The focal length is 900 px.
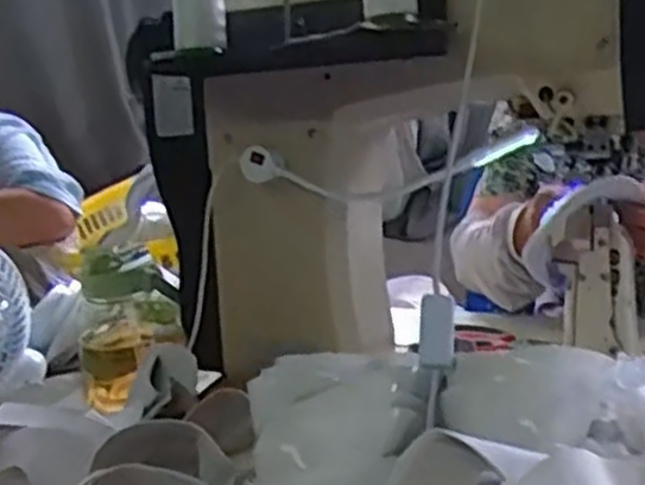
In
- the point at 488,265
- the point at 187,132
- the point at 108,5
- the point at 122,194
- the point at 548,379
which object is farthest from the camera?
the point at 108,5

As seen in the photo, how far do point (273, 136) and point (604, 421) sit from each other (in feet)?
1.47

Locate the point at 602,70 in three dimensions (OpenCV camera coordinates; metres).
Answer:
(0.243, -0.149, 0.779)

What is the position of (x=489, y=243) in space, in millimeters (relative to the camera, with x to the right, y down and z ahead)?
(199, 1, 1065)

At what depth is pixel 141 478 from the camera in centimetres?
74.0

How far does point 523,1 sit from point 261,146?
0.941 feet

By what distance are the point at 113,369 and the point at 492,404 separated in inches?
21.57

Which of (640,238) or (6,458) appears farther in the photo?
(640,238)

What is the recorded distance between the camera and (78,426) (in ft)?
2.74

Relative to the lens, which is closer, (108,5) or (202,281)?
(202,281)

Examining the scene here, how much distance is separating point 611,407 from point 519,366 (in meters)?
0.09

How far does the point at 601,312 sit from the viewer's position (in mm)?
854

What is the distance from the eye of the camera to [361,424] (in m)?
0.63

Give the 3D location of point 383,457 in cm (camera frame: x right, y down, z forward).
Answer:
(4.2, 14.9, 62.1)

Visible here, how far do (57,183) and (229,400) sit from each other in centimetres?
63.8

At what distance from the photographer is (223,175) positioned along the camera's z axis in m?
0.95

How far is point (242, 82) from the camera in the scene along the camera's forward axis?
0.93 metres

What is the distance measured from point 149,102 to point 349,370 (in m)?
0.43

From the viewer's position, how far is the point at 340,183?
3.076 feet

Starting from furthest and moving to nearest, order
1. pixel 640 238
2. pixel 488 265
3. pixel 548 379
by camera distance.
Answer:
pixel 488 265, pixel 640 238, pixel 548 379

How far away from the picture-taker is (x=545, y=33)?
2.577ft

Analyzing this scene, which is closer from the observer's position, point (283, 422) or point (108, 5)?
point (283, 422)

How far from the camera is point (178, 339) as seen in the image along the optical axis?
0.90m
